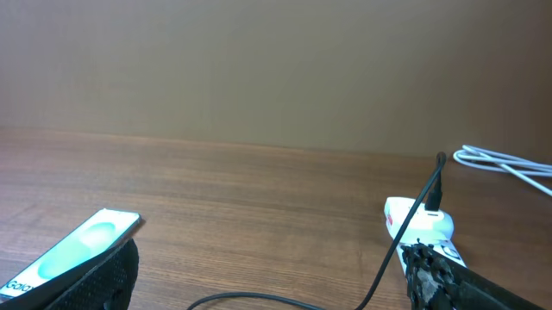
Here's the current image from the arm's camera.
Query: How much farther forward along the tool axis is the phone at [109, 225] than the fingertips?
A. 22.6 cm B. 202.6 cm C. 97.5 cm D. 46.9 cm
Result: A.
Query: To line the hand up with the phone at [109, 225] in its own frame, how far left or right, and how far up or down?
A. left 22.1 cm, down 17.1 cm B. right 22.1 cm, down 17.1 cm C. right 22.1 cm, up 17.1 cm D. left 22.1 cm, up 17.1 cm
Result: A.
